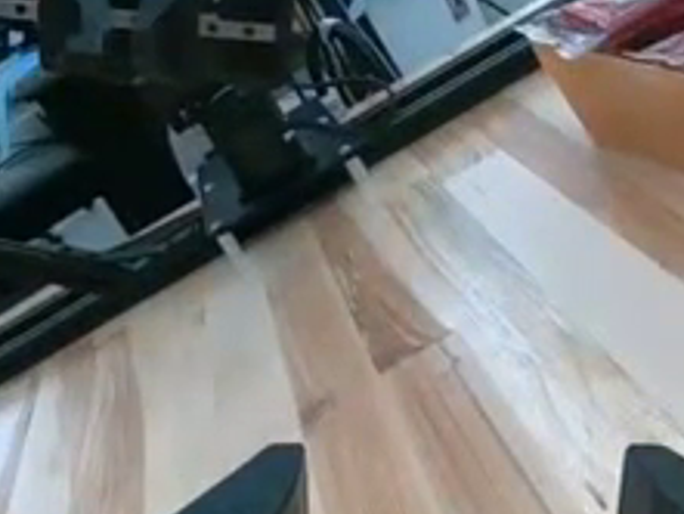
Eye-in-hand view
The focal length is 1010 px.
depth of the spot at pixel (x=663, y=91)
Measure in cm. 45.3 centimeters.
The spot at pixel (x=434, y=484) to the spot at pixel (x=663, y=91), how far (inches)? 8.2 inches.
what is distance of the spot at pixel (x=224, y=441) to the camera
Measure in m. 0.503 meters.
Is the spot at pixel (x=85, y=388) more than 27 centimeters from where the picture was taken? Yes.
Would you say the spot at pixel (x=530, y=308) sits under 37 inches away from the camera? Yes.
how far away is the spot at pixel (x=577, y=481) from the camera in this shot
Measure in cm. 34.6 centimeters.
